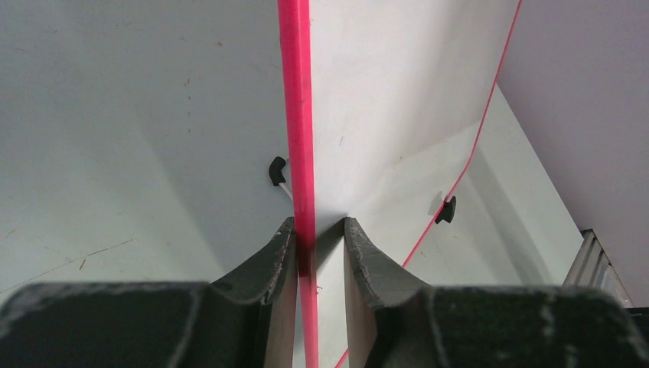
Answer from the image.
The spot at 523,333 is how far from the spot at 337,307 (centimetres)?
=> About 15.0 centimeters apart.
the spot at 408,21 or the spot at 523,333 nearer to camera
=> That would be the spot at 523,333.
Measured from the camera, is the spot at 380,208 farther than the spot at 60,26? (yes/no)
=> no
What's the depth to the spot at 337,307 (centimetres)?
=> Roughly 17.2 centimeters.
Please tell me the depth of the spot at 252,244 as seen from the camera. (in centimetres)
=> 25.9 centimeters from the camera.
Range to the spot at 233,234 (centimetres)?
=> It's about 25.3 centimeters away.
